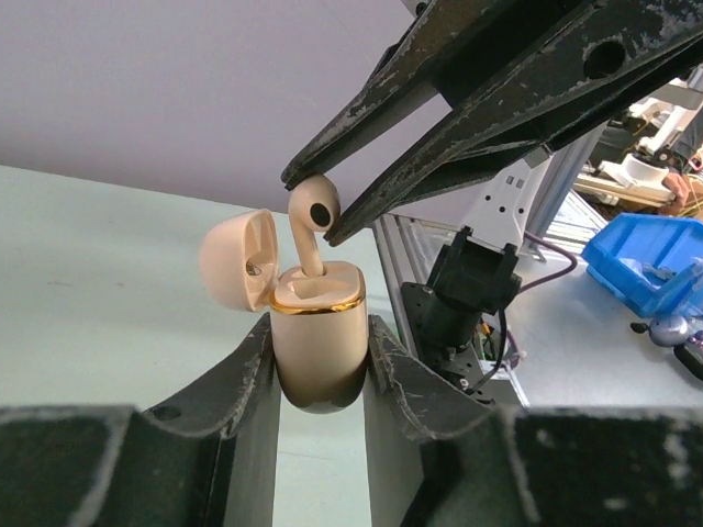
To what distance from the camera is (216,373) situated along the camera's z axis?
9.4 cm

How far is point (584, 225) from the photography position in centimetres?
102.4

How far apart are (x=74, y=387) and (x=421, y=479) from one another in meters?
0.440

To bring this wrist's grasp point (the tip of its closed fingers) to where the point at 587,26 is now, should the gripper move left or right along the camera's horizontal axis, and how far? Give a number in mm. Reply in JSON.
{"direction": "right", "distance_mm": 63}

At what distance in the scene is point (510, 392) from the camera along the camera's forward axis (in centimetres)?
53.6

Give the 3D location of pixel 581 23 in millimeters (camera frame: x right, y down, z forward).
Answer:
(54, -56, 113)

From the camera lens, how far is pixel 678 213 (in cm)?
134.6

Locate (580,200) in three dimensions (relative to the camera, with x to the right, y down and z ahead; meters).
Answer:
(0.554, -0.153, 1.167)

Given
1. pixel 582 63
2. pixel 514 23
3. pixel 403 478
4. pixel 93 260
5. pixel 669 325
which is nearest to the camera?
pixel 403 478

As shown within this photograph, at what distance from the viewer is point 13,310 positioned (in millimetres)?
453

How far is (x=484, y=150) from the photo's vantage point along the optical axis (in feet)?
0.481

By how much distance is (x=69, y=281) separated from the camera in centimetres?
50.5

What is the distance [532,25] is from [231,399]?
12.8 centimetres

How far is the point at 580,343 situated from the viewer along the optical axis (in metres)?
0.658

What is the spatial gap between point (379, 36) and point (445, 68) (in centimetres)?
59.9

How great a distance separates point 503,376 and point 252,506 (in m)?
0.527

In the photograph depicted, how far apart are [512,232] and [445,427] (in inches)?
17.27

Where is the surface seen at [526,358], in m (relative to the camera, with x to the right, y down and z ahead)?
(0.218, 0.119, 0.598)

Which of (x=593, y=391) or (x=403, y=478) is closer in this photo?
(x=403, y=478)

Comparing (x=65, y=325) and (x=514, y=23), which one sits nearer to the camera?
(x=514, y=23)

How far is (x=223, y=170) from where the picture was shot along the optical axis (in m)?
0.756

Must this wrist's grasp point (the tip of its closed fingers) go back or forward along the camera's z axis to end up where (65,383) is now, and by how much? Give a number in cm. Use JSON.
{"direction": "forward", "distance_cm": 25.3}

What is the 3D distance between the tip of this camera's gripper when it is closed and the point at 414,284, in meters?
0.514

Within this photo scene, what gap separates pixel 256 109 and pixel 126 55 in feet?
0.628

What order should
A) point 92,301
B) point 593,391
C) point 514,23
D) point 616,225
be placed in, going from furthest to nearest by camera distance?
point 616,225
point 593,391
point 92,301
point 514,23

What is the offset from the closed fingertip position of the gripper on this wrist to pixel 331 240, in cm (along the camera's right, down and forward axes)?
(0.2, -2.6, -1.6)

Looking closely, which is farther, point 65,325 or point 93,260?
point 93,260
